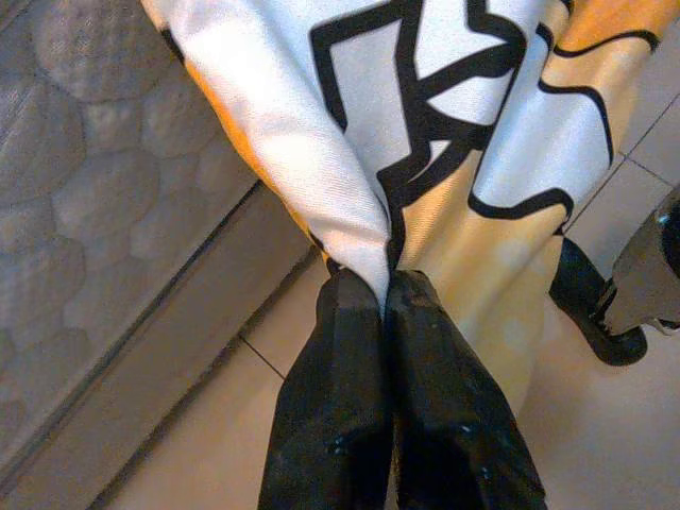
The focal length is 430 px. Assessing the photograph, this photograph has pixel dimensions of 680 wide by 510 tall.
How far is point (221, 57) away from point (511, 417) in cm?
8.7

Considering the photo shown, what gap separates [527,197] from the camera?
0.382 ft

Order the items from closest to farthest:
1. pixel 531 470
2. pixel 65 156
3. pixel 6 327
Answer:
pixel 531 470, pixel 65 156, pixel 6 327

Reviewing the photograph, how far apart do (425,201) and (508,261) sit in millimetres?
33

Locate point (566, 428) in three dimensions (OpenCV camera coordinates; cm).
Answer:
(27.5, 21.3, 53.2)

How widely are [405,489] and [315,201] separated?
0.054 m

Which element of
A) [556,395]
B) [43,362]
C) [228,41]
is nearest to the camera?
[228,41]

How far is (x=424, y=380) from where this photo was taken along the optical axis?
2.51 inches

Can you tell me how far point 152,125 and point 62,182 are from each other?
2.14 inches

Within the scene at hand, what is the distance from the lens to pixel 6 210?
206 mm

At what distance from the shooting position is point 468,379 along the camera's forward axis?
0.064 metres

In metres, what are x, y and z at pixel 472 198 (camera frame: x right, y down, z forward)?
(0.033, -0.015, 0.112)

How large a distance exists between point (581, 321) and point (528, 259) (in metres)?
0.479

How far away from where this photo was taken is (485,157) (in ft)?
0.364

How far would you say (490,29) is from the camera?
100mm

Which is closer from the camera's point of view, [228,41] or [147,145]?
[228,41]

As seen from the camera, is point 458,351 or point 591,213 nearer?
point 458,351

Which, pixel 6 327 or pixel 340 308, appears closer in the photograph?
pixel 340 308

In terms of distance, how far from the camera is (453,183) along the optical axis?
104mm

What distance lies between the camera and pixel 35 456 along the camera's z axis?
1.271 ft

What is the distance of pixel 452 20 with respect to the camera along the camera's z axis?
0.100 metres

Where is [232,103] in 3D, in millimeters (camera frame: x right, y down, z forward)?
(-24, -33, 91)

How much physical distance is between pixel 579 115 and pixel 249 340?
1.824 feet
